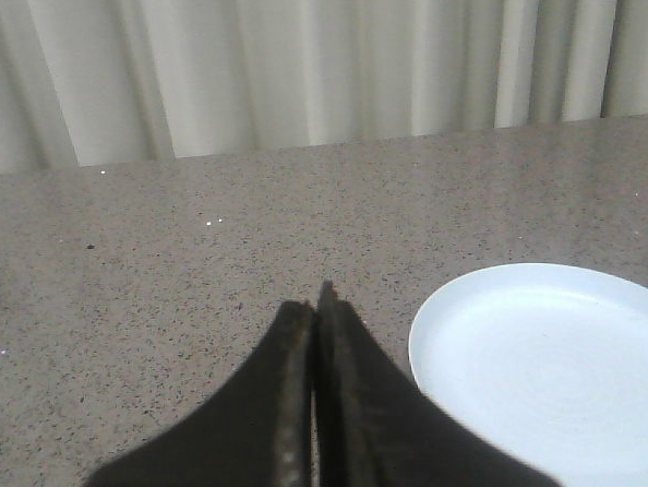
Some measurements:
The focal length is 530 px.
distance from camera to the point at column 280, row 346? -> 9.6 cm
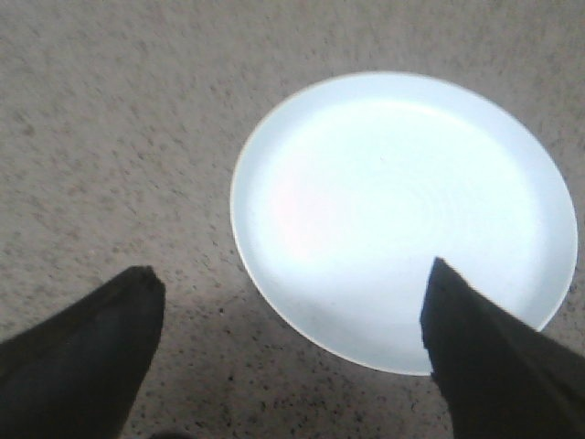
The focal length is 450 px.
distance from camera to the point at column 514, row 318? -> 8.4 cm
